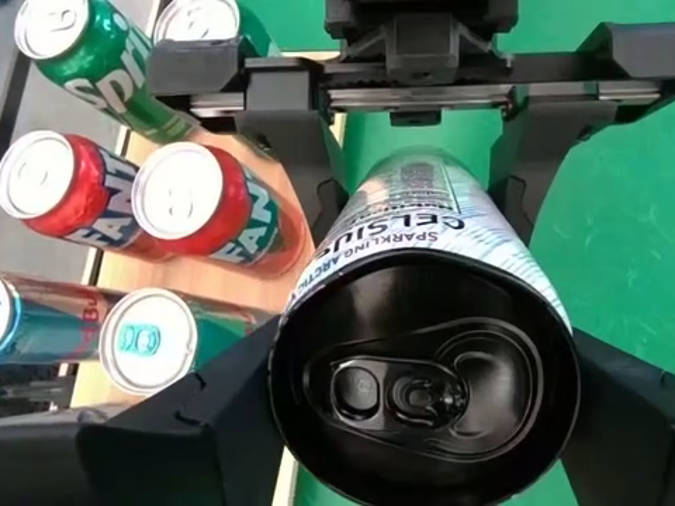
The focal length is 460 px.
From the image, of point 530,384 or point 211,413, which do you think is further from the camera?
point 530,384

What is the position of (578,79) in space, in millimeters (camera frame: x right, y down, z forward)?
(91, -65, 164)

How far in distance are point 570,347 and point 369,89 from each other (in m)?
0.135

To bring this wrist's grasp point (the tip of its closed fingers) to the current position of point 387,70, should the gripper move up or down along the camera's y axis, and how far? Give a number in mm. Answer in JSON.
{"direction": "up", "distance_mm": 89}

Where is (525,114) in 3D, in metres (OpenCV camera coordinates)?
(0.069, -0.051, 0.163)

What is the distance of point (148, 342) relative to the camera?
225 mm

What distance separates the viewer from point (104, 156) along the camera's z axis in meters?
0.296

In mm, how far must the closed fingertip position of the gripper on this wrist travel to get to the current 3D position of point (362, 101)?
113

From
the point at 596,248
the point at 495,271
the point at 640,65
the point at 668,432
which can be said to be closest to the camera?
the point at 668,432

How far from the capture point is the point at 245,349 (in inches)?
3.42

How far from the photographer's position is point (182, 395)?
6.9 centimetres

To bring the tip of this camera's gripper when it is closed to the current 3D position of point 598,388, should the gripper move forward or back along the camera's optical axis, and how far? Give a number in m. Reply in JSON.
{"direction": "back", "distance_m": 0.033}

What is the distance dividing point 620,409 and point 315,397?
0.188ft

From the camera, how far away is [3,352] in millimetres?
254

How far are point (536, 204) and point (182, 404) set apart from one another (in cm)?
15.6

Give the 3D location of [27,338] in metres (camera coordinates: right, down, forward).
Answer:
(-0.170, 0.047, 0.261)

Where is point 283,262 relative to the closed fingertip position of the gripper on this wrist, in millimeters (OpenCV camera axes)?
(-57, -14, 224)

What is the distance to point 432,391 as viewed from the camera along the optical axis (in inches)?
3.70

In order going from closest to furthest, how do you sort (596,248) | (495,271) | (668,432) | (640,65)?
(668,432) < (495,271) < (640,65) < (596,248)

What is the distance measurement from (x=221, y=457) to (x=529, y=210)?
153mm

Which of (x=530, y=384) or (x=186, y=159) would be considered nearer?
(x=530, y=384)

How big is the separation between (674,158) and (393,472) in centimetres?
40.6

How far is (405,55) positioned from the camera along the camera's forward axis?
0.160m

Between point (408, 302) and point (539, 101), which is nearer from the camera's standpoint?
point (408, 302)

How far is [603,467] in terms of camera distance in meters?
0.073

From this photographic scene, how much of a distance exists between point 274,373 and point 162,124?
339 mm

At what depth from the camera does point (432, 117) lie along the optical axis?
191mm
